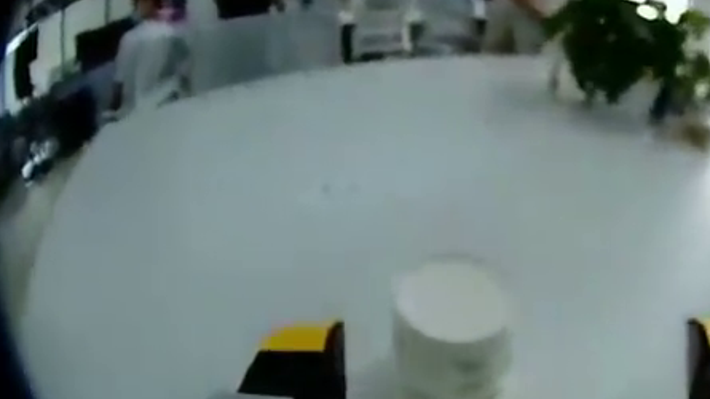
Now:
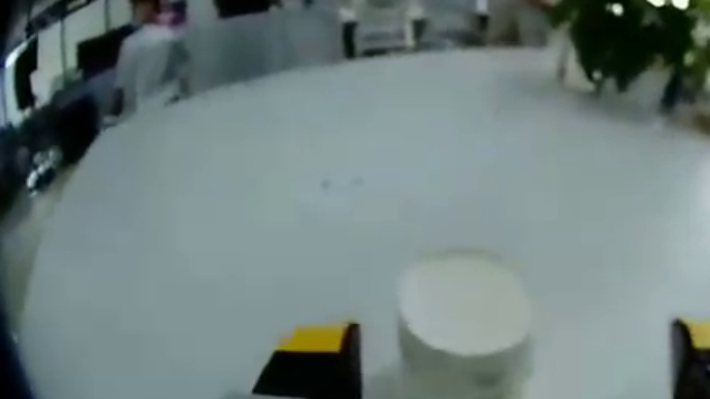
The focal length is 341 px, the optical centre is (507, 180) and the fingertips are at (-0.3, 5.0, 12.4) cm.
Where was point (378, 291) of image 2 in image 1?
[372, 292]
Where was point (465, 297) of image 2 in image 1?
[452, 296]
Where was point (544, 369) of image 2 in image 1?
[531, 370]
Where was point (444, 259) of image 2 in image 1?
[434, 262]
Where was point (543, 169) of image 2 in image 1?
[532, 179]
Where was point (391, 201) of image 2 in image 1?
[385, 207]
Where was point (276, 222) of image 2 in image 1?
[274, 224]
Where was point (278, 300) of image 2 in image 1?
[274, 298]
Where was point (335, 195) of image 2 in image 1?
[331, 200]
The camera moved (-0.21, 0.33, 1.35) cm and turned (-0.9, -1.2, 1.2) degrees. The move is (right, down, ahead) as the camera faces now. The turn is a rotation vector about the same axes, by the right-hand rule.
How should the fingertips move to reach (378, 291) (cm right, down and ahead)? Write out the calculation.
In image 1: (372, 292)
Lens distortion: too large to triangulate
Estimated depth ≈ 20.2 cm
Right of the camera ≈ -8.4 cm
Down from the camera ≈ 7.2 cm
Offset = (right, down, depth) − fingertips = (-8.4, 7.2, 20.2) − (-0.3, 5.0, 12.4) = (-8.1, 2.2, 7.8) cm
Between the fingers? no
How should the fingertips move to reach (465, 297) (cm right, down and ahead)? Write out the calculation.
In image 1: (452, 296)
Lens distortion: small
Without the rotation = (452, 296) rotated by (0.9, 1.2, -1.2) degrees = (462, 291)
Parallax in y = 291 − 297 = -6 px, too small to triangulate
Estimated depth ≈ 11.7 cm
Right of the camera ≈ -1.5 cm
Down from the camera ≈ 4.2 cm
Offset = (right, down, depth) − fingertips = (-1.5, 4.2, 11.7) − (-0.3, 5.0, 12.4) = (-1.2, -0.8, -0.7) cm
Between the fingers? yes
